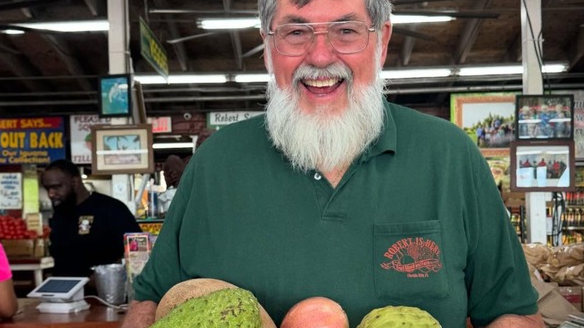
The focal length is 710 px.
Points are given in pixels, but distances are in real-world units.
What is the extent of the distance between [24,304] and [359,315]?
3826 mm

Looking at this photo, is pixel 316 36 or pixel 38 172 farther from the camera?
pixel 38 172

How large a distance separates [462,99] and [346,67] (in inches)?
455

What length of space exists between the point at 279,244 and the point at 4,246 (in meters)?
7.78

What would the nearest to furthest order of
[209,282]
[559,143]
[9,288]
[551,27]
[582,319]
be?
[209,282], [582,319], [9,288], [559,143], [551,27]

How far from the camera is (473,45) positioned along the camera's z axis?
1222 cm

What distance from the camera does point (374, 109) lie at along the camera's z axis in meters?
1.64

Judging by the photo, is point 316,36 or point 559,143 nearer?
point 316,36

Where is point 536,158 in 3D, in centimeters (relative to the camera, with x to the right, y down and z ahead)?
(202, -5, 594)

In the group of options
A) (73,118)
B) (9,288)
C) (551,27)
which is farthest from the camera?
(73,118)

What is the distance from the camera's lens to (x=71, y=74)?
12300 millimetres

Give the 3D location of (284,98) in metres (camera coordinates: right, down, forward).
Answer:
(-0.02, -0.15, 1.62)

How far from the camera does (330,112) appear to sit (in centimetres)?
162

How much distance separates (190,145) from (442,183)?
13.1m

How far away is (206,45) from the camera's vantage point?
39.5 feet

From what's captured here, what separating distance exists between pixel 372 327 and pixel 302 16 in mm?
649

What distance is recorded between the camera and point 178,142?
1449cm

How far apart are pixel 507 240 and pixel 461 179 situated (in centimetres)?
17

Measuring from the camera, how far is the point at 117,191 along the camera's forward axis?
665 centimetres

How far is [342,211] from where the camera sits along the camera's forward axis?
152 cm

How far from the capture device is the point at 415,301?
1477 mm

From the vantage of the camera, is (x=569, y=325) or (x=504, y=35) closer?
(x=569, y=325)

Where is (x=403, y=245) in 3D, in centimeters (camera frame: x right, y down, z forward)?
(23, 17, 148)
